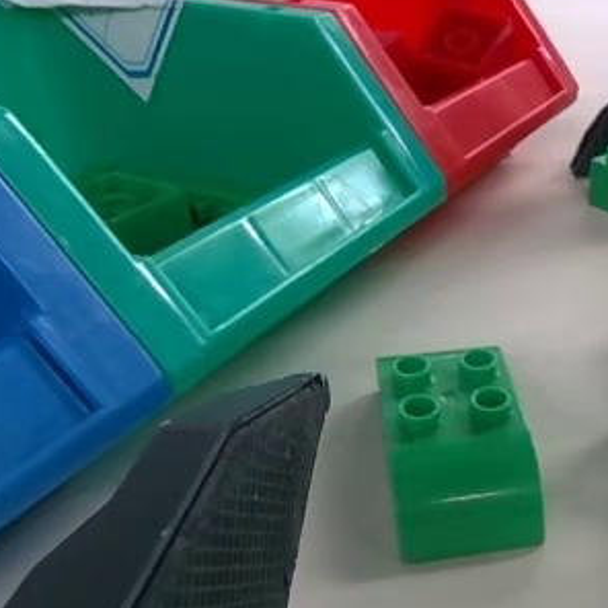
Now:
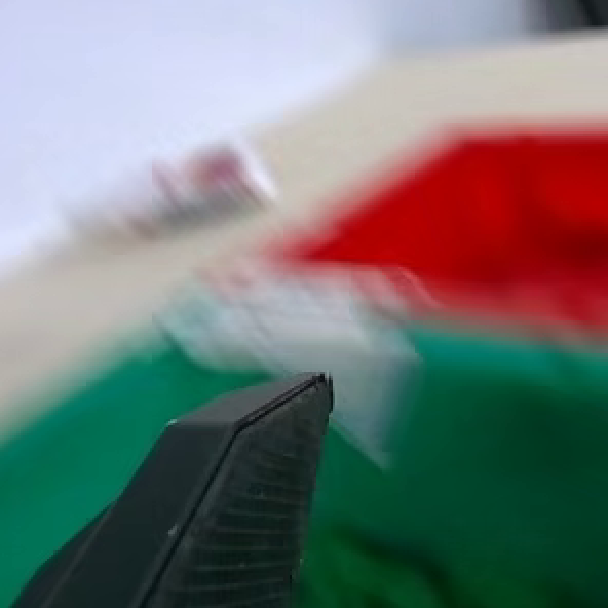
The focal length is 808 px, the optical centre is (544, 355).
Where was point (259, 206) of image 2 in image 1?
hidden
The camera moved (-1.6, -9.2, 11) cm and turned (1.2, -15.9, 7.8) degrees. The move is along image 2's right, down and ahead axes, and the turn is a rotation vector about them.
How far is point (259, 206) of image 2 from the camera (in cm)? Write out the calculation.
Same point in image 1: hidden, so can't triangulate
Estimated depth ≈ 56.1 cm
